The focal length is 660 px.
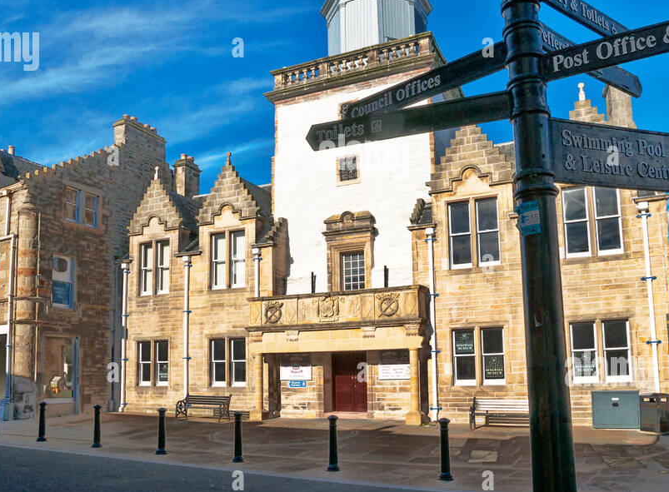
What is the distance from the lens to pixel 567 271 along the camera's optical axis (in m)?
18.9

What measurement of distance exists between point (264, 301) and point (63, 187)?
10.4 metres

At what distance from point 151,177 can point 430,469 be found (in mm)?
23103

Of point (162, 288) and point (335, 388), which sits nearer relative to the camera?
point (335, 388)

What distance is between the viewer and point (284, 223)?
2410 centimetres

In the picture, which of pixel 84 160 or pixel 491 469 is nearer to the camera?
pixel 491 469

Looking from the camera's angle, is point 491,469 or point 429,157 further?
point 429,157

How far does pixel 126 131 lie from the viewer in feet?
97.8

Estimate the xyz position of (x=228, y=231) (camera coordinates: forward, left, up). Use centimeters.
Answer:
(2495, 392, 56)

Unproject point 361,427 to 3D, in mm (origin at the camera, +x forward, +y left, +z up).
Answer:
(19036, -790, -5056)

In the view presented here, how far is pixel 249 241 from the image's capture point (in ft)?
79.2

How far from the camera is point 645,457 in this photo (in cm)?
1257

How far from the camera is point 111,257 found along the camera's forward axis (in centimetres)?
2862

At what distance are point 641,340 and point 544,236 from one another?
16102 millimetres

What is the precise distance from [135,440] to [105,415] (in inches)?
343

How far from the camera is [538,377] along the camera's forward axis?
11.7ft

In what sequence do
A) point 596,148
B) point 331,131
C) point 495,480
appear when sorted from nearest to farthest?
point 596,148, point 331,131, point 495,480

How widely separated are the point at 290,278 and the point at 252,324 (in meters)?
2.24

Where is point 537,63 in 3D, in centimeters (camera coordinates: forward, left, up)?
(377, -119, 107)

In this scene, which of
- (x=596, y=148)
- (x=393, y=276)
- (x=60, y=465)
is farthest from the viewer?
(x=393, y=276)

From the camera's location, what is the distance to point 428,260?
20.6 metres

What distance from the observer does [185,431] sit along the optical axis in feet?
63.2

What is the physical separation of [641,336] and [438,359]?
18.8 feet
